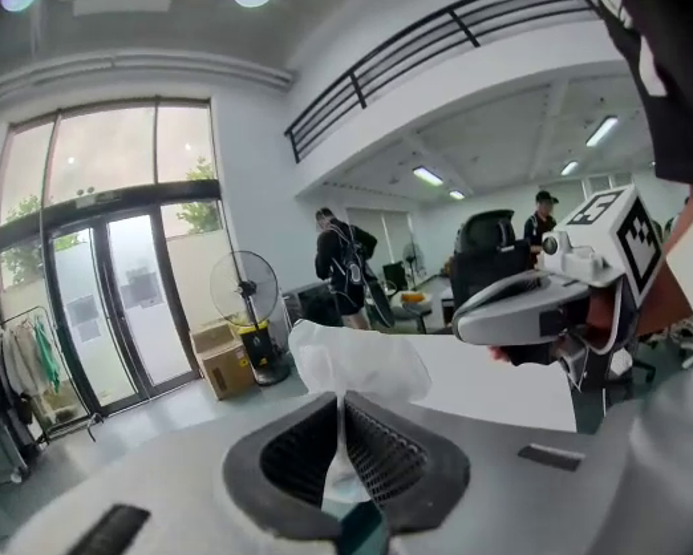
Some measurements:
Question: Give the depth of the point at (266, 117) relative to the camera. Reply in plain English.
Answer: Around 10.0 feet.

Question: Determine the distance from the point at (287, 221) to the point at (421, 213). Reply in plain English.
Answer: That's roughly 17.0 feet.

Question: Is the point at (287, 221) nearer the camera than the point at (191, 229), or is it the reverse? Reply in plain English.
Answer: It looks like the point at (191, 229) is nearer.

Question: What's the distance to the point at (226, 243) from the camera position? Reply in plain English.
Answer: Looks like 9.1 feet.

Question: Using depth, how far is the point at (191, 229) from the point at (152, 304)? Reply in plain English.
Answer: That's roughly 3.9 feet.

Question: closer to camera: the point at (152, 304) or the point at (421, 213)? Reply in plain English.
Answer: Closer: the point at (152, 304)

